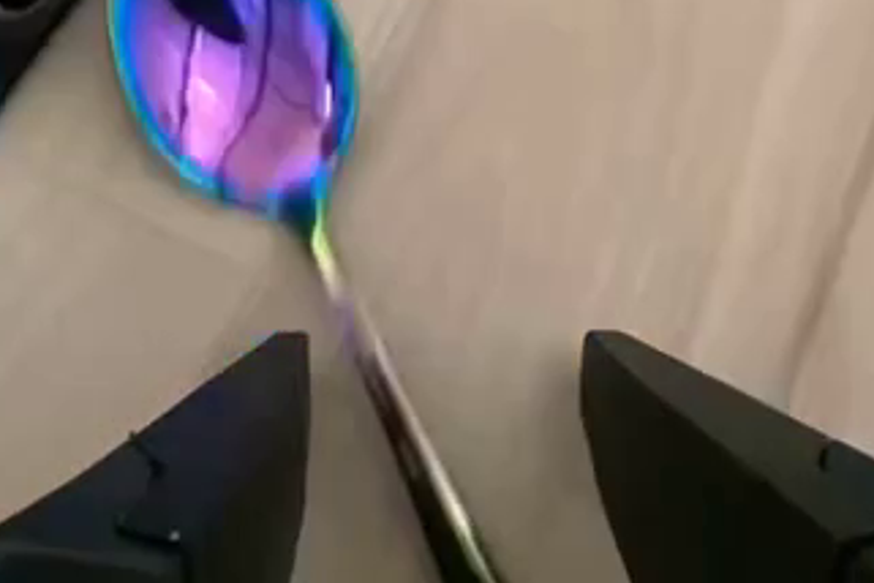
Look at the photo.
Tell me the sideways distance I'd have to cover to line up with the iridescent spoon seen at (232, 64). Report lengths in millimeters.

That's 29 millimeters to the left.

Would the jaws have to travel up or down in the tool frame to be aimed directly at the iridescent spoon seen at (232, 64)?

Shift up.

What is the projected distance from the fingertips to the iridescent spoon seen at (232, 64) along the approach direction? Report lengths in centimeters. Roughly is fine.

Roughly 3 centimeters.

